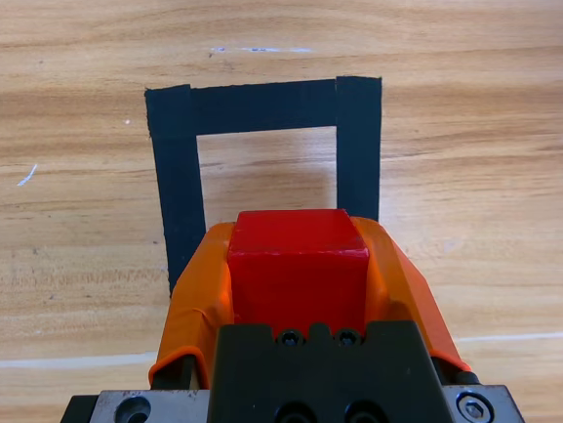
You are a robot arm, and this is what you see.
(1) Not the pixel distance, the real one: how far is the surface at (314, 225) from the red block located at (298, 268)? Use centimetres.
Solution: ~2.3 centimetres
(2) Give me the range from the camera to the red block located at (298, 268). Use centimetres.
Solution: ~10.9 centimetres
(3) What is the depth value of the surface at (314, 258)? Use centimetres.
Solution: ~10.9 centimetres
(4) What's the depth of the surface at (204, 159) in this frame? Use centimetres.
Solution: ~17.2 centimetres
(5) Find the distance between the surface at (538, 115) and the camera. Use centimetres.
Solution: ~17.4 centimetres
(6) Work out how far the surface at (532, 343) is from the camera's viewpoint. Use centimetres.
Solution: ~20.3 centimetres
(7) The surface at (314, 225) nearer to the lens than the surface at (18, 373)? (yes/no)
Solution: yes
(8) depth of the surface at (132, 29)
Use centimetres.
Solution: ~15.8 centimetres
